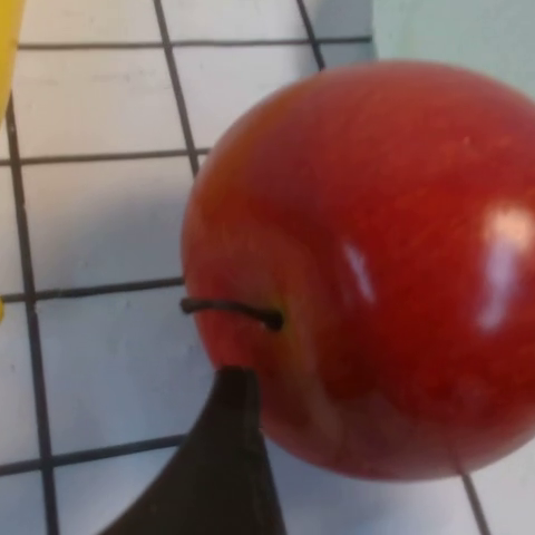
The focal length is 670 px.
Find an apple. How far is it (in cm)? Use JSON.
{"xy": [376, 233], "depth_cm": 9.8}
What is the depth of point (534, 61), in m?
0.212
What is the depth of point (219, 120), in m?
0.187
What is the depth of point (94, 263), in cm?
16.2
